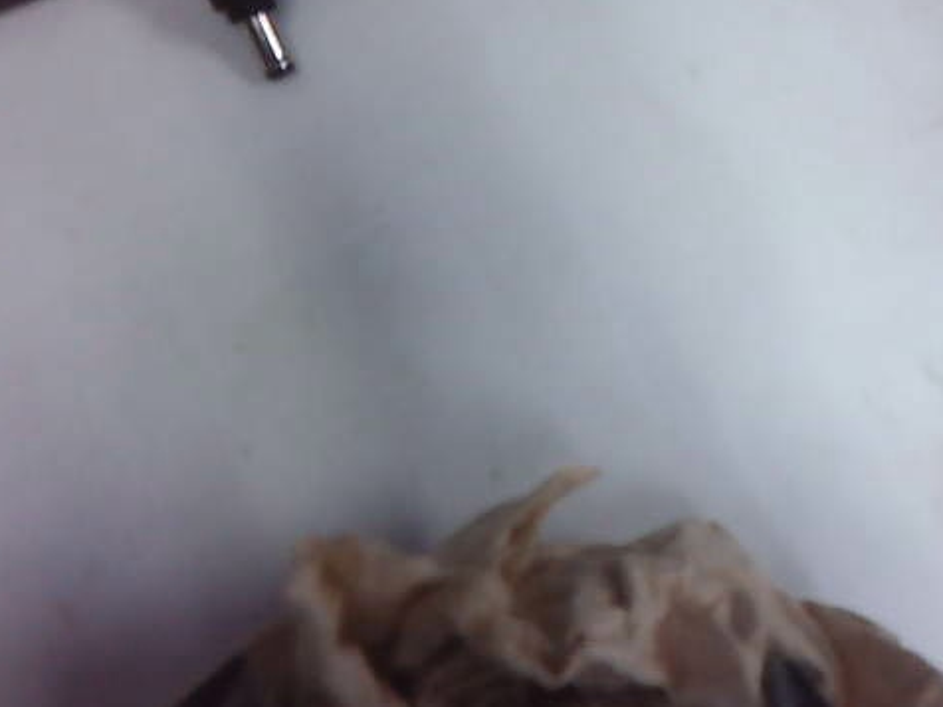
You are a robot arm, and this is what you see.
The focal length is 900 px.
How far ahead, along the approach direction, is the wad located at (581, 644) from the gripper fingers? 0.9 cm or so.
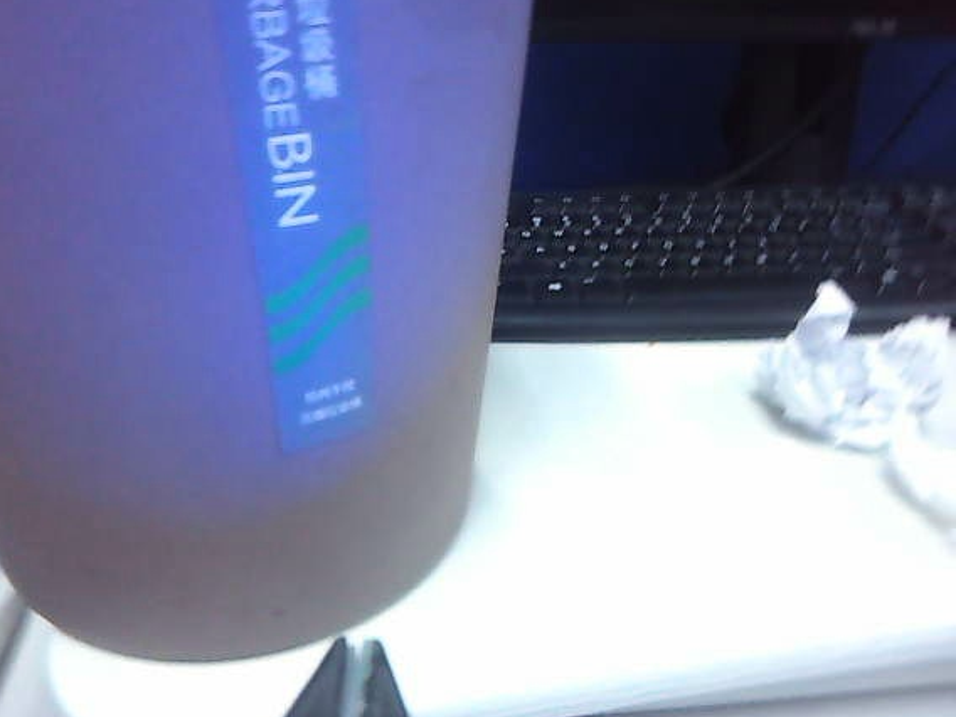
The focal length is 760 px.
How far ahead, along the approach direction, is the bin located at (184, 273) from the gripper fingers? 7.7 cm or so.
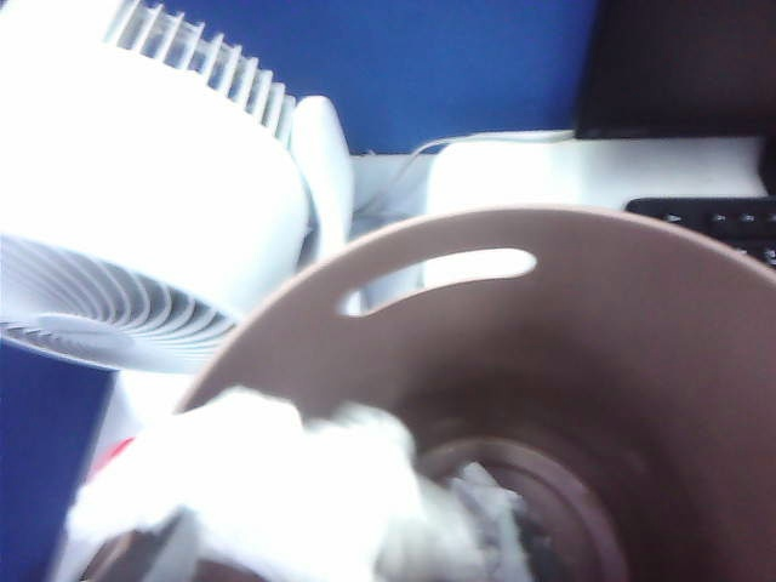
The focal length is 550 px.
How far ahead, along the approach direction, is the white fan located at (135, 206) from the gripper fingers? 15.9 cm or so.
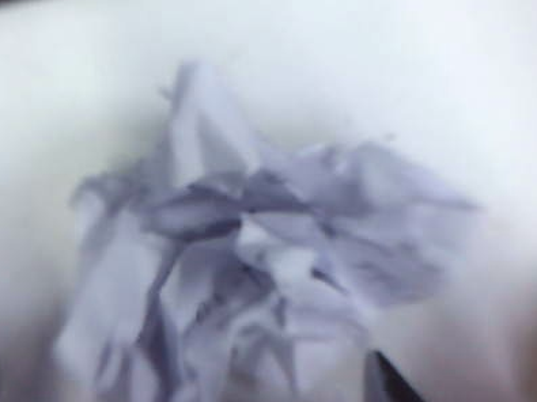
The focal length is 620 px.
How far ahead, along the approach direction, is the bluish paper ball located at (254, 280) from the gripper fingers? 2.2 cm or so.
